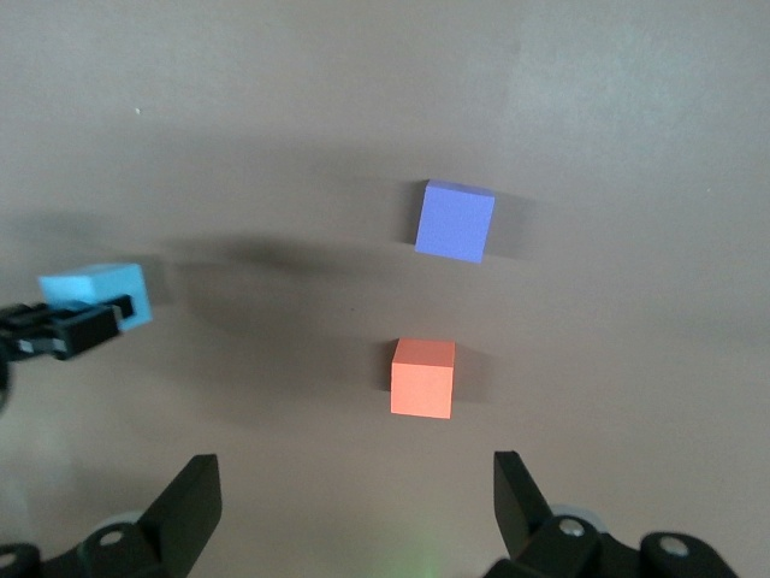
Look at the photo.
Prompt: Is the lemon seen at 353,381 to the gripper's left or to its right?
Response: lemon not visible

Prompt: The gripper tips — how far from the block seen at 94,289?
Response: approx. 37.9 cm

